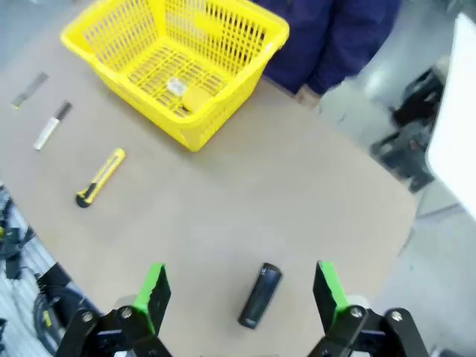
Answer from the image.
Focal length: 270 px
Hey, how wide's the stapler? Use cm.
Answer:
3.6 cm
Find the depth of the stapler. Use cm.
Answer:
41.7 cm
